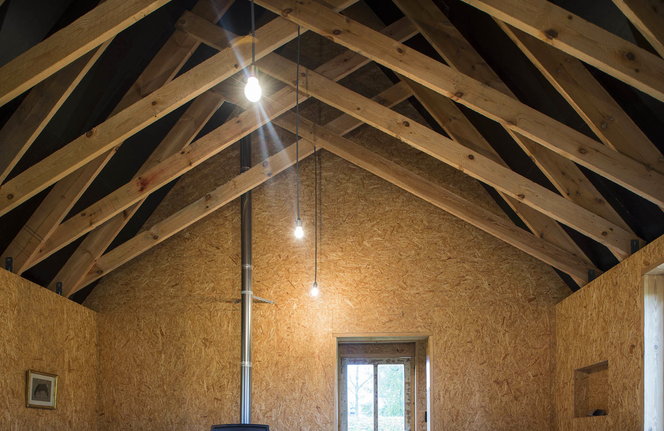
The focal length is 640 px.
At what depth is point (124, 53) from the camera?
592 cm

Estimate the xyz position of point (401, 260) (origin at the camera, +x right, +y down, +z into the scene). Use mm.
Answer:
(897, 576, 8195)

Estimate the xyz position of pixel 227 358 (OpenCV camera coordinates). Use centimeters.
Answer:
(-131, 180, 798)

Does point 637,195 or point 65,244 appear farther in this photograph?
point 65,244

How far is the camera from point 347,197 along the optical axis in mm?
8422

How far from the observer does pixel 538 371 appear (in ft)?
25.2

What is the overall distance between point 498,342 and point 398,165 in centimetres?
252

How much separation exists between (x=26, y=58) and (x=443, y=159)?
364cm

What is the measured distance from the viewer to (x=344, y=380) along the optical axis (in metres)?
10.5

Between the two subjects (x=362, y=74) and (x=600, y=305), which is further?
(x=362, y=74)

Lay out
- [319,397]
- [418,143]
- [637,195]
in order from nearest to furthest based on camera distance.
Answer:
[637,195] → [418,143] → [319,397]

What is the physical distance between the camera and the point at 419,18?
6.14 m

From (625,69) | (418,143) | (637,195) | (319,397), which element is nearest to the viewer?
(625,69)

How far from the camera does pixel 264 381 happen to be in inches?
313

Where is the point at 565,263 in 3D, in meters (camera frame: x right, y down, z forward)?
(2.52, 0.52, 6.87)

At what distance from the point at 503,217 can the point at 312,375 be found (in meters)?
3.12

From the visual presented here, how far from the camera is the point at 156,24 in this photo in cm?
613

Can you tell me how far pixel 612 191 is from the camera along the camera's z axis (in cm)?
558

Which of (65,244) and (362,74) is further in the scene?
(362,74)

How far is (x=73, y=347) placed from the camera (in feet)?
24.0

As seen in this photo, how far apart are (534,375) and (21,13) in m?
6.57

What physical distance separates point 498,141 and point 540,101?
37.2 inches

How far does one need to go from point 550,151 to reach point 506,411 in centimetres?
344
